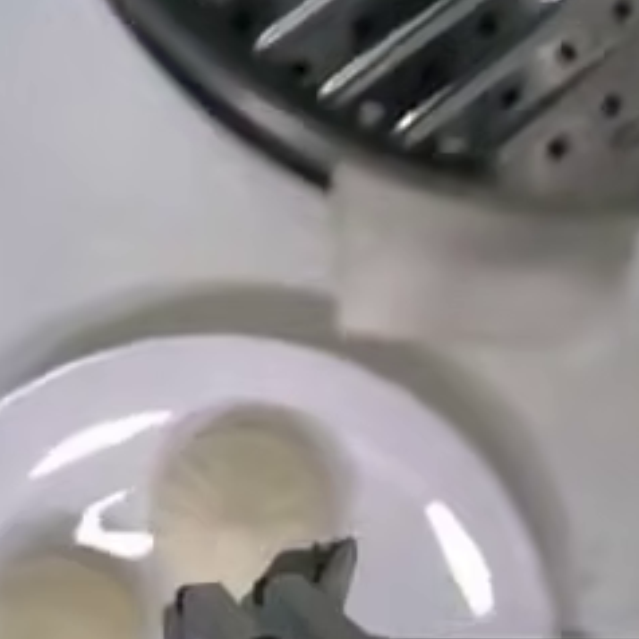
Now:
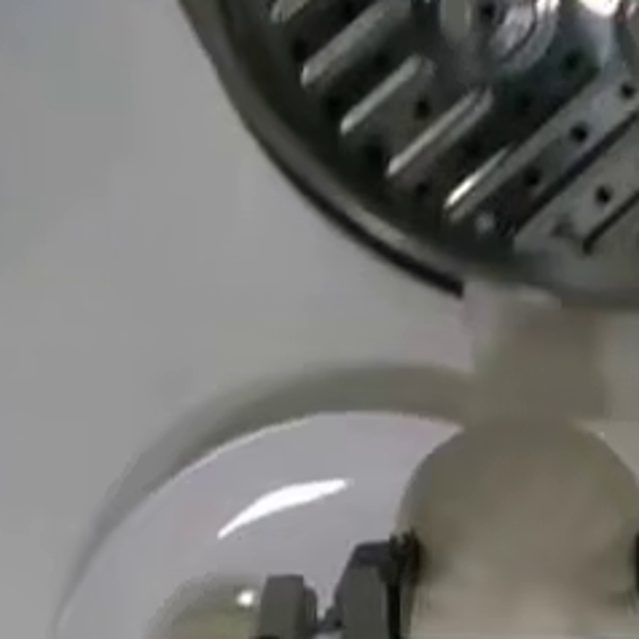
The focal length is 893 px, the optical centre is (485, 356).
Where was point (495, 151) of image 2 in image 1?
[388, 32]
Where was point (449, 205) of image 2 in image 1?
[331, 88]
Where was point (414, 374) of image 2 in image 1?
[297, 301]
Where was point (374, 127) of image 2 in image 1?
out of view
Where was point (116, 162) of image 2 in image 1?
out of view
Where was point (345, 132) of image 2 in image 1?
out of view
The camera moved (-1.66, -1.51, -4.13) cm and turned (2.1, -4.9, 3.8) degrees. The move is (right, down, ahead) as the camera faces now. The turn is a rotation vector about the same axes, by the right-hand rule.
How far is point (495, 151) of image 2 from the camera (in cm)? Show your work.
Match in image 1: (388, 32)
Lens distortion: small
Without the rotation = (388, 32) rotated by (-2.1, 4.9, -3.8) degrees = (446, 75)
Shift in y = 75 - 151 = -76 px
Pixels from centre = 75 - 356 = -281 px
Depth = (focal length * move down - pixels from centre * move ahead) / shift = (893 * (-1.51) - (-281) * (-4.13)) / (-76) = (-1348.43 - 1160.53) / (-76) = -2508.96 / (-76) = 33.0 cm
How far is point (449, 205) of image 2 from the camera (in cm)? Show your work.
Match in image 1: (331, 88)
Lens distortion: small
Without the rotation = (331, 88) rotated by (-2.1, 4.9, -3.8) degrees = (394, 134)
Shift in y = 134 - 205 = -71 px
Pixels from centre = 134 - 356 = -222 px
Depth = (focal length * move down - pixels from centre * move ahead) / shift = (893 * (-1.51) - (-222) * (-4.13)) / (-71) = (-1348.43 - 916.86) / (-71) = -2265.29 / (-71) = 31.9 cm
